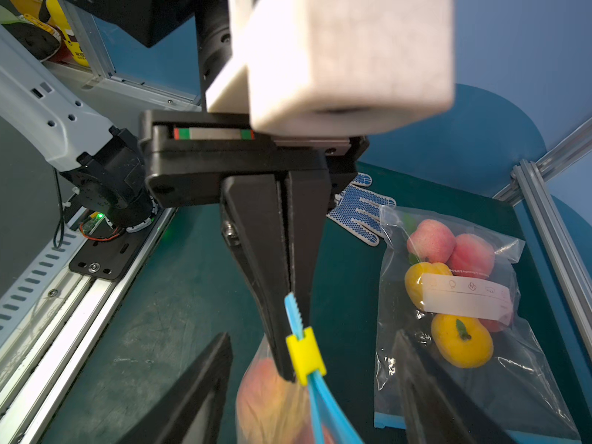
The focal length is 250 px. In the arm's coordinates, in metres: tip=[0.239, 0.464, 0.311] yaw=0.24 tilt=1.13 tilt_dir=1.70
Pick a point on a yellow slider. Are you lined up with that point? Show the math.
Yellow slider: pixel (305, 355)
Spot straight below the gripper: (310, 351)
Gap right in the image ≈ -0.004 m
Gap up in the image ≈ -0.003 m
Image right, in the arm's axes = (cos(yaw), sin(yaw)) = (cos(0.24), sin(0.24)) = (0.971, 0.238)
Image up, in the arm's axes = (-sin(yaw), cos(yaw)) = (-0.238, 0.971)
Move = gap right × image right + gap up × image up = -0.004 × (0.971, 0.238) + (-0.003) × (-0.238, 0.971) = (-0.003, -0.004) m
Target = tip + move = (0.239, 0.464) + (-0.003, -0.004) = (0.236, 0.460) m
Length of the move = √((-0.003)² + (-0.004)²) = 0.005 m
Lined up (within 0.02 m)? 0.005 < 0.02, so yes
